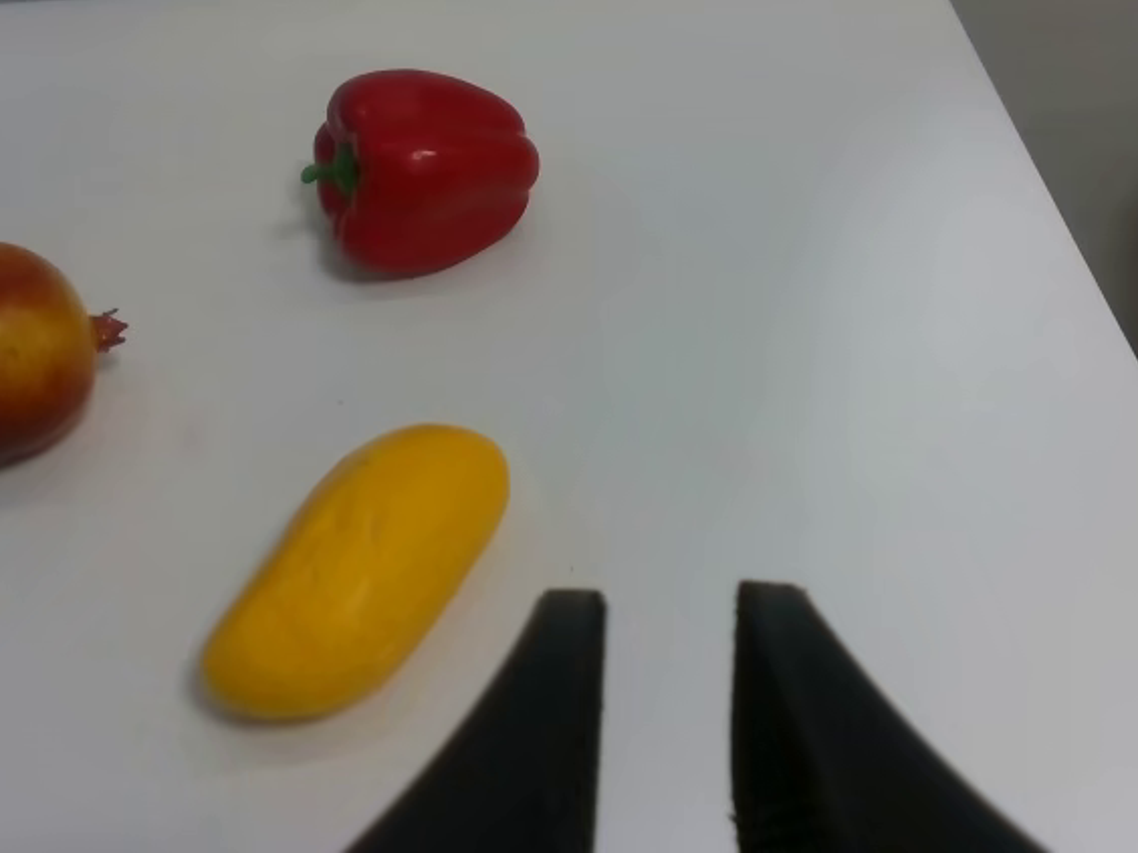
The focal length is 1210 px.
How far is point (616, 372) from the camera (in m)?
0.498
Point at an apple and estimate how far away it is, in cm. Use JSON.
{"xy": [33, 353], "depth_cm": 42.9}
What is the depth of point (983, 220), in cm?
55.9
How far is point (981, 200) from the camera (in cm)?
56.8
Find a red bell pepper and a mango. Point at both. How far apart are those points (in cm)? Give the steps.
Red bell pepper: at (426, 166), depth ~ 48.5 cm
Mango: at (360, 567), depth ~ 38.4 cm
Gap across the image ~ 14.4 cm
Depth gap = 48.5 - 38.4 = 10.1 cm
Straight-line distance = sqrt(gap across the image**2 + depth gap**2) = sqrt(14.4**2 + 10.1**2) = 17.6 cm
